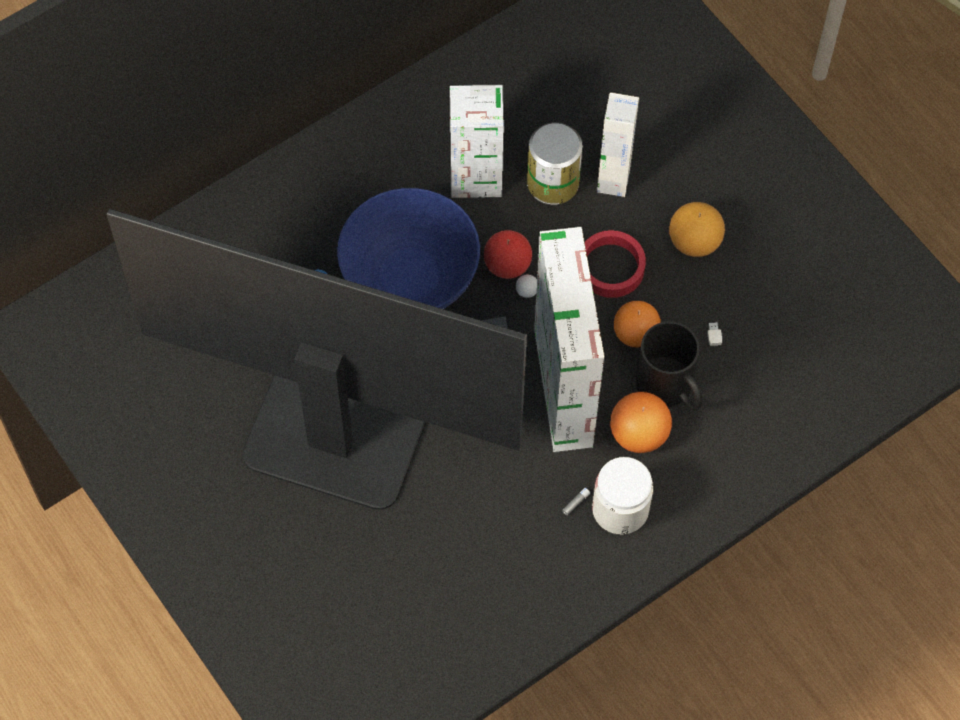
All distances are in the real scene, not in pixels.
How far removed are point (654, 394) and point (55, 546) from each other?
1.245 metres

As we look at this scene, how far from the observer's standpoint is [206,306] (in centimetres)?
277.6

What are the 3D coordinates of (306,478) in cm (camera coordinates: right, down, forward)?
(-23.2, 15.9, 298.6)

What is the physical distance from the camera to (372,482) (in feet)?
9.788

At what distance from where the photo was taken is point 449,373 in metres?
2.713

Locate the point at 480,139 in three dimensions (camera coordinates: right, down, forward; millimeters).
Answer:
(1, -301, 3043)

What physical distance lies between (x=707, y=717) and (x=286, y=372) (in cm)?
114.0

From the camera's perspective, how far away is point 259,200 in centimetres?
318.3

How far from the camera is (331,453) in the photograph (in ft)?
9.846

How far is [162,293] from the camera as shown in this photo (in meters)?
2.785

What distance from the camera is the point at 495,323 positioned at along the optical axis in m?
3.071

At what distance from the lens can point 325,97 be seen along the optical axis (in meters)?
3.298

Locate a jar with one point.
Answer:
(622, 495)

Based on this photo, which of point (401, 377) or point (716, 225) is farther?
point (716, 225)

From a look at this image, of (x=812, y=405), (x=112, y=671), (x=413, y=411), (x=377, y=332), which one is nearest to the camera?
(x=377, y=332)

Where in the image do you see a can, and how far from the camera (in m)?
[554,163], 3.084 m

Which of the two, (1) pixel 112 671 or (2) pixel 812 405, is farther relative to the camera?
(1) pixel 112 671

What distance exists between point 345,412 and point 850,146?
61.63 inches

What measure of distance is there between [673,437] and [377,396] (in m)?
0.435
